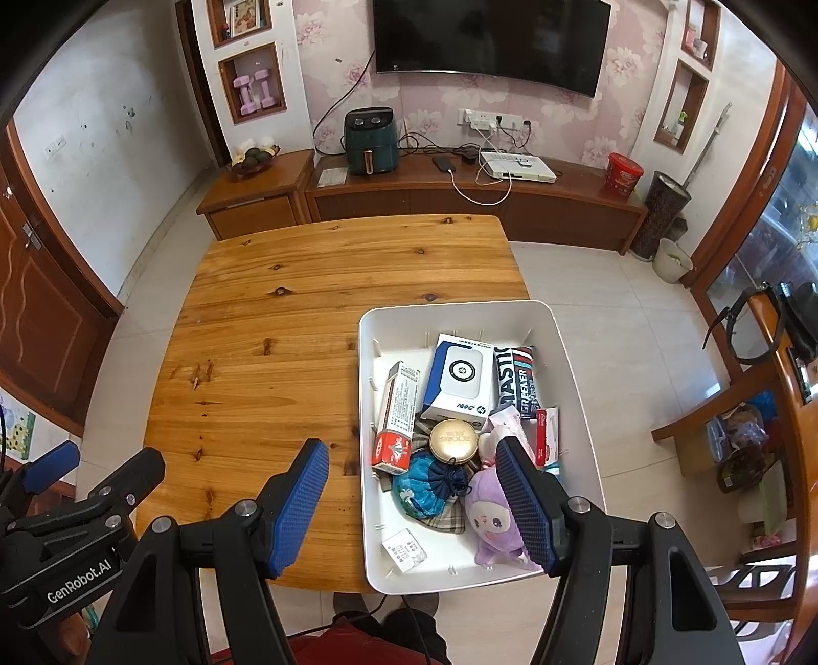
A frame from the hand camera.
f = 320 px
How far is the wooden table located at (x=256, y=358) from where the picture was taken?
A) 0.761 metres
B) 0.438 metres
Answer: B
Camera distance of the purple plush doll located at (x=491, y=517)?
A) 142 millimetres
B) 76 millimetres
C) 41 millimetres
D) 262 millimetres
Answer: D
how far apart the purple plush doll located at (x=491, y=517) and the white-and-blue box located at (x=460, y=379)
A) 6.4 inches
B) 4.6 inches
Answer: A
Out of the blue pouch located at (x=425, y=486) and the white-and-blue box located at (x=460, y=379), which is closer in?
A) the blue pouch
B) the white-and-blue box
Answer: A
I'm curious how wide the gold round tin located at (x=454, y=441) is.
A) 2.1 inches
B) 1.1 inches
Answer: A
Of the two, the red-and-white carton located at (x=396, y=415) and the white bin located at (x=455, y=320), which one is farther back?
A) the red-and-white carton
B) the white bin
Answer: B
